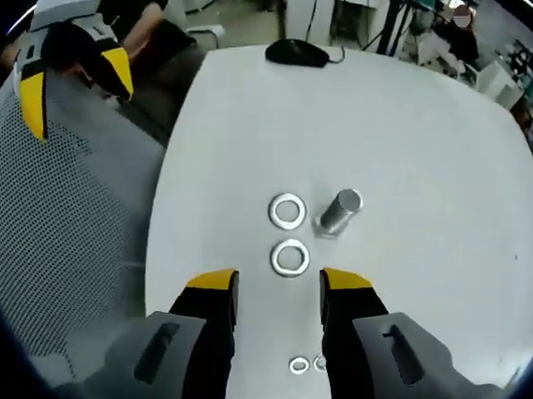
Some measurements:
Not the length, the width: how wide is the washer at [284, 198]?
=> Maybe 3.5 cm.
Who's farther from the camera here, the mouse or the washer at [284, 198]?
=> I'd go with the mouse.
